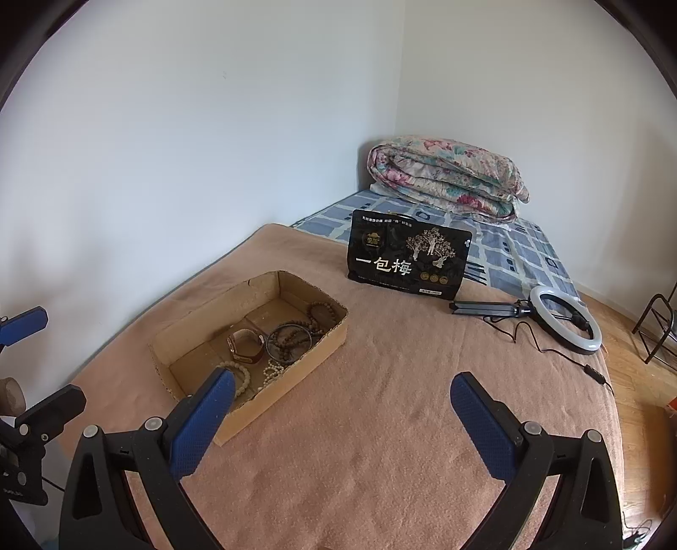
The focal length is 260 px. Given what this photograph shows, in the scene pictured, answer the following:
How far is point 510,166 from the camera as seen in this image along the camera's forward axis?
82.0 centimetres

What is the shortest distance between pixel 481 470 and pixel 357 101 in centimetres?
122.7

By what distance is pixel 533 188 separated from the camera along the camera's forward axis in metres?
1.146

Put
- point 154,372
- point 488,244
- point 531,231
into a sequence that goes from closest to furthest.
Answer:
1. point 154,372
2. point 488,244
3. point 531,231

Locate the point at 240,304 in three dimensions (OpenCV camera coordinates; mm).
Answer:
(-167, 17, 411)

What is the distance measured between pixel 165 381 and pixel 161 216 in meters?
0.330

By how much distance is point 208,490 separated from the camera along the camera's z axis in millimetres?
203

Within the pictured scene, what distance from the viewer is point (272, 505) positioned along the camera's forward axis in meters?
0.203

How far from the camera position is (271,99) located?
1.705 ft

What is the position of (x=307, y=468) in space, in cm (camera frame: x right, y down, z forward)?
(-3.7, 19.7, 24.5)

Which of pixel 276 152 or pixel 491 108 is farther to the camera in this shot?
pixel 491 108

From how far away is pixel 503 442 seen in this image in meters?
0.061

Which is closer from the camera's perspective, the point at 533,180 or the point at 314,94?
the point at 314,94

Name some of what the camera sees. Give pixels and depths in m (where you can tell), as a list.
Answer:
- wristwatch (245, 345): 0.376 m
- white pearl strand (273, 372)
- ring light (565, 323)
- black snack bag (408, 256): 0.494 m
- shallow cardboard box (190, 321): 0.343 m

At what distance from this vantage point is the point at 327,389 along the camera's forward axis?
335mm

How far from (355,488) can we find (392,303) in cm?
34.4

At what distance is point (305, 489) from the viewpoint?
0.735 ft

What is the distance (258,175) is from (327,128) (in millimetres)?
371
